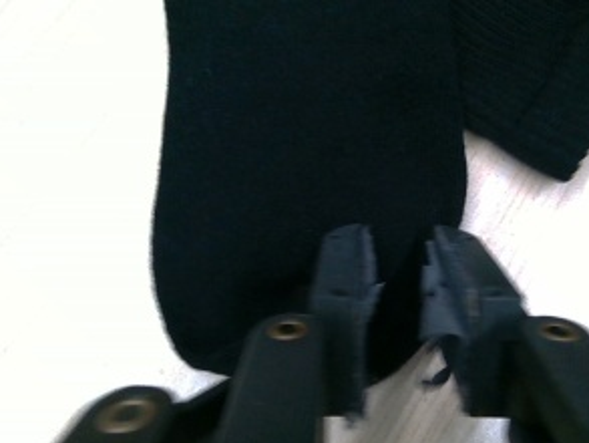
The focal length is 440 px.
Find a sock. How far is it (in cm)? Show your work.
Position in the image: (312, 123)
Edge pixels: (157, 189), (463, 189)
Span in pixels = 463 - 157 = 306 px
True span: about 6.9 cm
Depth = focal length * true span / span in pixels = 440 * 6.9 / 306 = 9.9 cm
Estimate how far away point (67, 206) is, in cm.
12.1
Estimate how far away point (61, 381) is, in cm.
11.1
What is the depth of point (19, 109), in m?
0.129
